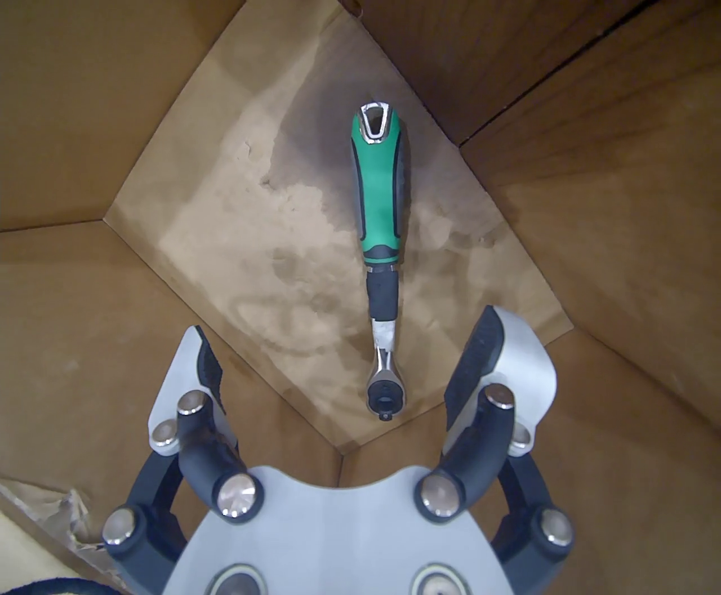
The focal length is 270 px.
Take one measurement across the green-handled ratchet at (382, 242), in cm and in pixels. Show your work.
Real span ≈ 20.0 cm
Opposite edges: (374, 102), (392, 418)
Span in the image = √((392 - 374)² + (418 - 102)²) = 317 px
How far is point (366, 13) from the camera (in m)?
0.124
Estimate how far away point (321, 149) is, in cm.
16.6
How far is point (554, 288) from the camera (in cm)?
16.9
